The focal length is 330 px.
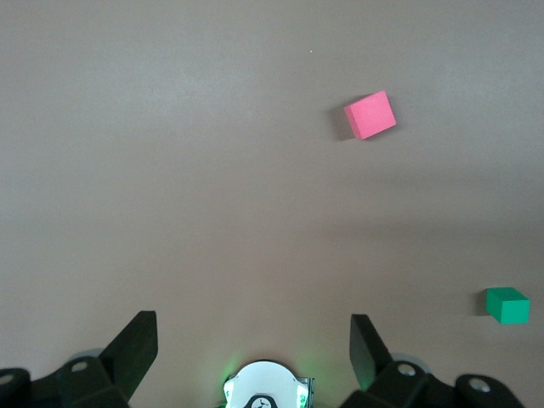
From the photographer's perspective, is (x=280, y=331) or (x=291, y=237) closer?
(x=291, y=237)

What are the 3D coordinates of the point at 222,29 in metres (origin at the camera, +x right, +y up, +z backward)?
(-0.091, 0.310, -0.569)

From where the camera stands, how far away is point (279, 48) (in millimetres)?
571

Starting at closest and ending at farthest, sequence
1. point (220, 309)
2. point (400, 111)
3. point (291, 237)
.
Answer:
point (400, 111), point (291, 237), point (220, 309)

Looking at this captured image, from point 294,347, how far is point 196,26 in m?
0.659

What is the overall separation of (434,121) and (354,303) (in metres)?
0.383

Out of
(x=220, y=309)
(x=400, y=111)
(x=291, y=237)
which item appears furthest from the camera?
(x=220, y=309)

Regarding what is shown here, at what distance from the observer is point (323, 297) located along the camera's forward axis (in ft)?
2.234

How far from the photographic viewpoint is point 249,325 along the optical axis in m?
0.706

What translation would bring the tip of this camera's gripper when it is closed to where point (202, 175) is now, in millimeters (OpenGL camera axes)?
(-128, 124, -469)

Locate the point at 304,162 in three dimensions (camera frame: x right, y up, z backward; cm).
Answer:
(5.6, 8.4, -61.6)

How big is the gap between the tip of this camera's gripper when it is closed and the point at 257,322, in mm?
570

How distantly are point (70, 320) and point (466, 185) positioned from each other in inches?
34.31

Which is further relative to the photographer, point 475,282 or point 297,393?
point 297,393

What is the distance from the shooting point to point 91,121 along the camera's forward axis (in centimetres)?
62.0

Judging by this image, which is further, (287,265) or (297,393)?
(297,393)

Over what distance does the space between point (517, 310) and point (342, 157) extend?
0.435 m

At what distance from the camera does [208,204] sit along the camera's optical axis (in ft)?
2.120

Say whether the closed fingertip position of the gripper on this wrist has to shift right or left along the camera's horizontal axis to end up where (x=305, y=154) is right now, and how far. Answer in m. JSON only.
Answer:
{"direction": "right", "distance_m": 0.068}

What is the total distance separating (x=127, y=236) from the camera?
67.2 cm

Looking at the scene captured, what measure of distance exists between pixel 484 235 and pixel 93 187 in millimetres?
772

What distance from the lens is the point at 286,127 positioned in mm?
603

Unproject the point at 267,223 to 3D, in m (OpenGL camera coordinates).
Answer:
(-0.014, -0.032, -0.649)

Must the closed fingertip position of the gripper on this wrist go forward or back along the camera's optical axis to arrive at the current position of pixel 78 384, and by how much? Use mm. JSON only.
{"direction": "back", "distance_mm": 67}

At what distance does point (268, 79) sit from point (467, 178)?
407 millimetres

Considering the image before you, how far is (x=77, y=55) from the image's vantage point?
59.2 centimetres

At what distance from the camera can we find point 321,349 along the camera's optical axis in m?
0.711
